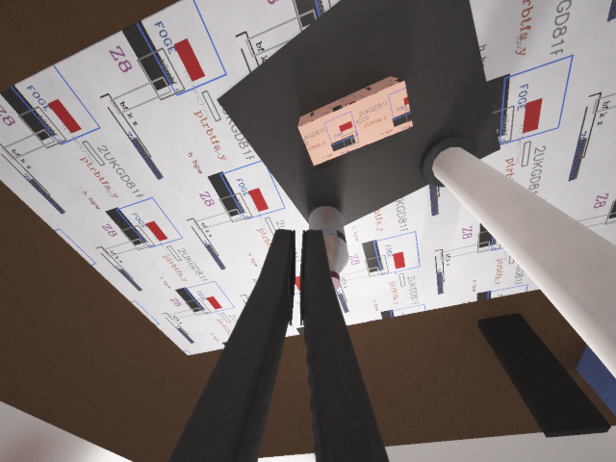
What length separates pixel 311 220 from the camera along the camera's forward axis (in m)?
0.486

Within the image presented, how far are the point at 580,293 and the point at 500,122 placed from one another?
36.1 centimetres

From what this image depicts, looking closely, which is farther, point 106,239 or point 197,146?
point 106,239

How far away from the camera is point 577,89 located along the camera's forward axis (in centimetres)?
39.7

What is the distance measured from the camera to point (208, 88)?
15.97 inches

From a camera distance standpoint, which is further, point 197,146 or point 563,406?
point 563,406

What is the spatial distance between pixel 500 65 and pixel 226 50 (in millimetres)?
409

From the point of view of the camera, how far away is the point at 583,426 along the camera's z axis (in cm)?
136.5

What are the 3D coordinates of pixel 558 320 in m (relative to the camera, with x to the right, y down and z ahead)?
(1.941, 0.689, 1.974)

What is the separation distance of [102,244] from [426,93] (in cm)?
73.1

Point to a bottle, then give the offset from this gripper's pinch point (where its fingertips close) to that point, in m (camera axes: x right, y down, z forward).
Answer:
(333, 235), offset (0.046, -0.002, 0.314)

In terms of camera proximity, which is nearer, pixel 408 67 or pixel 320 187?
pixel 408 67

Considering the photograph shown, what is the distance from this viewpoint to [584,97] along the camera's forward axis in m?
0.404

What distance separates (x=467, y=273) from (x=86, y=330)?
9.324 feet

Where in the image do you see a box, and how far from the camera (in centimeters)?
(356,119), 35.5 centimeters

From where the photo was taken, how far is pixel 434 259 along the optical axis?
59.4 centimetres

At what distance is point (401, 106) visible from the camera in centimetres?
34.4

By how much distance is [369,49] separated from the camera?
1.223 ft

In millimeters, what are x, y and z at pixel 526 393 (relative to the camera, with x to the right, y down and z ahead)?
(1330, 985, 1549)
